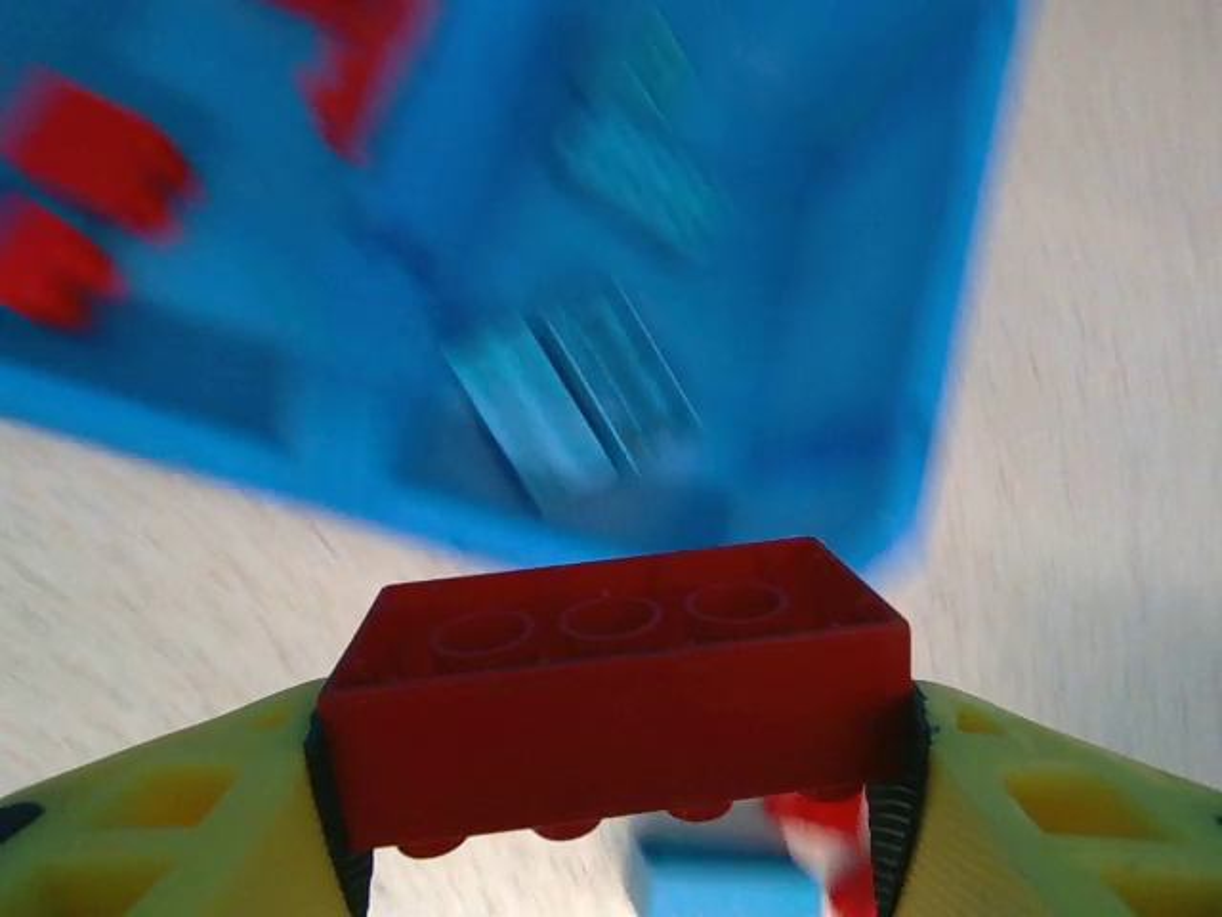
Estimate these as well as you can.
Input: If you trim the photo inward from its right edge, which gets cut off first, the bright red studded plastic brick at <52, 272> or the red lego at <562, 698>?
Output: the red lego
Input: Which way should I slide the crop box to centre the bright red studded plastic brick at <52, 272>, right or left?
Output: left
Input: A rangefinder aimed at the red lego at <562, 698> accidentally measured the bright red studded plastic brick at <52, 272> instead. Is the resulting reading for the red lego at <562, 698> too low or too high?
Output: too high
